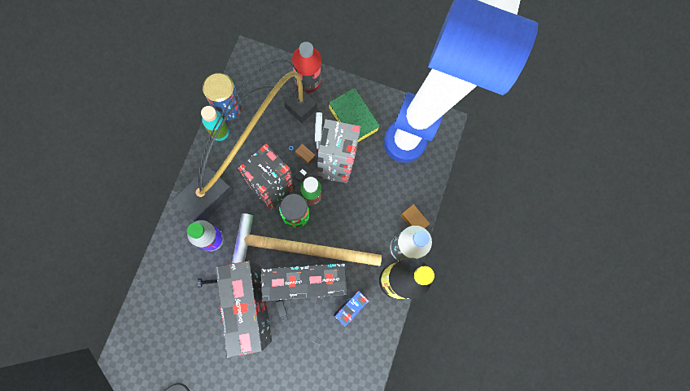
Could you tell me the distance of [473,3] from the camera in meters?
0.456

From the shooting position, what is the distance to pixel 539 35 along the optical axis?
192.0cm

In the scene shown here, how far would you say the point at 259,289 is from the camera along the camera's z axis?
95.9 cm

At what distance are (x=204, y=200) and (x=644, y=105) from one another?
1.742 m

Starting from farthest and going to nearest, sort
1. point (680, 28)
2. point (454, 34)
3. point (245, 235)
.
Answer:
point (680, 28)
point (245, 235)
point (454, 34)

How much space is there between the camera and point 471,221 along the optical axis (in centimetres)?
174.6

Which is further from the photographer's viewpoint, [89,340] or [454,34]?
[89,340]

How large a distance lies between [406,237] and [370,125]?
0.305 metres

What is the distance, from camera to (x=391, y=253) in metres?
1.090

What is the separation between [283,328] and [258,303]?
0.164 metres

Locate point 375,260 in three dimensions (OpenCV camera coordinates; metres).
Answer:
(0.068, 0.143, 1.062)

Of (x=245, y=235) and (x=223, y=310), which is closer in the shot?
(x=223, y=310)

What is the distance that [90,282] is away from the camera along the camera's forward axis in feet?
5.338

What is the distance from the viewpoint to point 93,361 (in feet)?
2.937

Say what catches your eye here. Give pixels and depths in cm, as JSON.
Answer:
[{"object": "box", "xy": [268, 176], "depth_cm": 92.8}, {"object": "bottle", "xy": [411, 243], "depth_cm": 94.0}, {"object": "can", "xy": [221, 94], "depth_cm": 101.9}, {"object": "marker", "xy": [318, 129], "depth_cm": 112.7}]

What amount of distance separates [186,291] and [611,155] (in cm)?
161.4

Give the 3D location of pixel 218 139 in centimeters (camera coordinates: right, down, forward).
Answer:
(-29.4, -13.0, 111.6)

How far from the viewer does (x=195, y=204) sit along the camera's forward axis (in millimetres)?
1028
